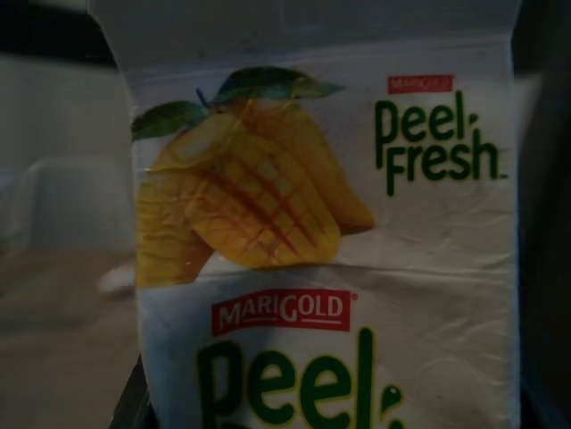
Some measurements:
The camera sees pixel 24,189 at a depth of 85.6 cm.
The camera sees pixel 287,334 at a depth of 6.5 cm.
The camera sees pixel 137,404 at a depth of 6.4 cm.
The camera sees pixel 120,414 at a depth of 6.7 cm.
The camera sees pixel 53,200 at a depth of 85.8 cm.
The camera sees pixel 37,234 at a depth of 85.5 cm.
